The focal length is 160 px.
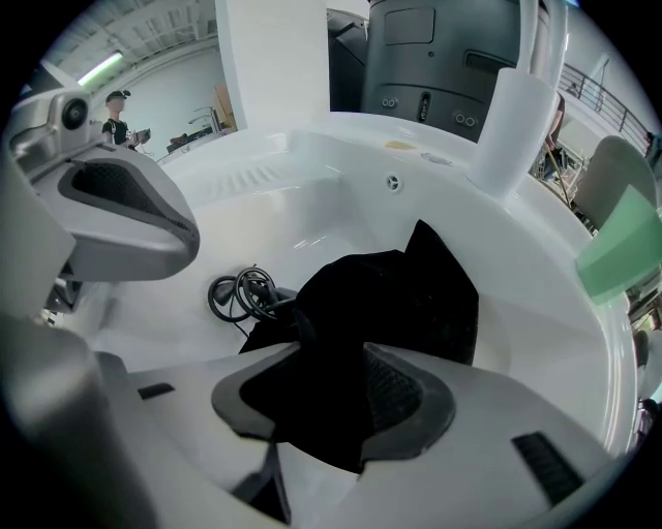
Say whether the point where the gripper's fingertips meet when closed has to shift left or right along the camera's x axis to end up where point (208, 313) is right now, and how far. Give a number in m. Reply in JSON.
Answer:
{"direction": "left", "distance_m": 0.164}

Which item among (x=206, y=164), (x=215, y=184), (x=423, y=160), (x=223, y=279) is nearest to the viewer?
(x=423, y=160)

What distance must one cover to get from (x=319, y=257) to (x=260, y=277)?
9.4 centimetres

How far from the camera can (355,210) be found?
0.239 metres

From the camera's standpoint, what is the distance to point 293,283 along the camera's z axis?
21.3 cm

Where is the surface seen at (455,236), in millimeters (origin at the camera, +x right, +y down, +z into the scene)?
(123, -29, 133)

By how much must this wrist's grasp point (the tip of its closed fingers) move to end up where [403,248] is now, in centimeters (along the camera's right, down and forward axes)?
(9.9, -7.5, 8.7)

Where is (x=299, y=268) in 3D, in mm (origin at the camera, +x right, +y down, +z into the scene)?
(-51, 5, 227)

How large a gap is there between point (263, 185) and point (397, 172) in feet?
0.578

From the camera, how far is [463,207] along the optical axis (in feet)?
0.379

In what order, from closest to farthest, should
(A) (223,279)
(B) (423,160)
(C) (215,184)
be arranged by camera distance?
(B) (423,160)
(A) (223,279)
(C) (215,184)

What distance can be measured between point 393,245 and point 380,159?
113 mm

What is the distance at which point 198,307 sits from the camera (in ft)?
0.572

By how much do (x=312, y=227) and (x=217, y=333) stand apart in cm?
20.6

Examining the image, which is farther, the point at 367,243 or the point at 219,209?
the point at 367,243

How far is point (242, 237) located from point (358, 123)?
0.294 m

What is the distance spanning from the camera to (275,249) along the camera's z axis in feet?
0.751

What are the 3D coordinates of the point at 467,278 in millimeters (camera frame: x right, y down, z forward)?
(139, 14, 133)

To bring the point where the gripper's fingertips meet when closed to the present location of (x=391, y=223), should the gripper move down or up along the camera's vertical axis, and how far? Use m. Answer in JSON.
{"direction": "up", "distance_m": 0.108}

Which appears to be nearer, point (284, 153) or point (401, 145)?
point (401, 145)

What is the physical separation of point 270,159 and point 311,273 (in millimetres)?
254

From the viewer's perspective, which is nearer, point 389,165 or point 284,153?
point 389,165

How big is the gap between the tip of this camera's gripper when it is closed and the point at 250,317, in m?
0.123

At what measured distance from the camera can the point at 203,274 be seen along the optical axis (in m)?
0.182

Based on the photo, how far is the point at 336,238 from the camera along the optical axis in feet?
0.856

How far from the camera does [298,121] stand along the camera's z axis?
0.307m

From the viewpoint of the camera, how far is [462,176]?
4.61 inches
